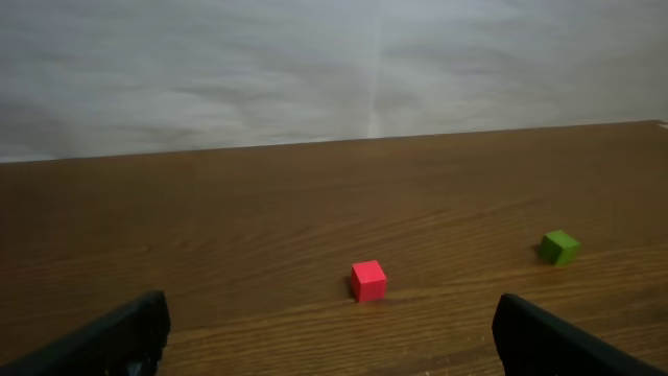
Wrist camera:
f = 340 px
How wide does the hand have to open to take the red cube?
34 mm
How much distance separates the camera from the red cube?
310 mm
